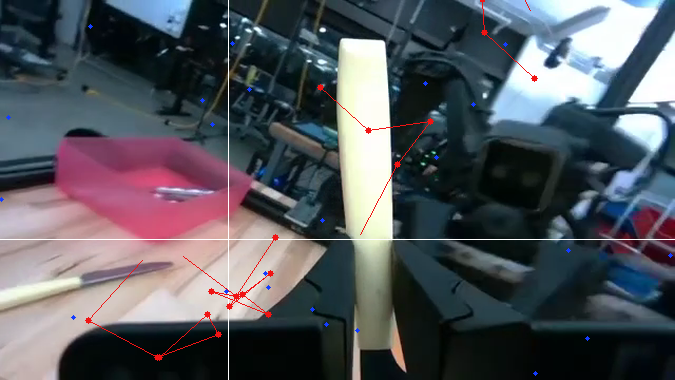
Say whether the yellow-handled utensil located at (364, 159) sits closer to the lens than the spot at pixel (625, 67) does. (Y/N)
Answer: Y
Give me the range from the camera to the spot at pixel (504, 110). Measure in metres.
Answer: 4.20
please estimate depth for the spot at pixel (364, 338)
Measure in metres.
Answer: 0.10
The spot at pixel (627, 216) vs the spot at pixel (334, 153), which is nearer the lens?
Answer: spot at pixel (334, 153)
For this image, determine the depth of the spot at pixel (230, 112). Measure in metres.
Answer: 4.37
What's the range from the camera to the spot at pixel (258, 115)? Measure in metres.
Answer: 4.18
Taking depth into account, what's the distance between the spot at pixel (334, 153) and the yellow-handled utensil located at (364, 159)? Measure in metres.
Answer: 1.85
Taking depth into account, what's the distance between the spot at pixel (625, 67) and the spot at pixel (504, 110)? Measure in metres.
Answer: 4.01
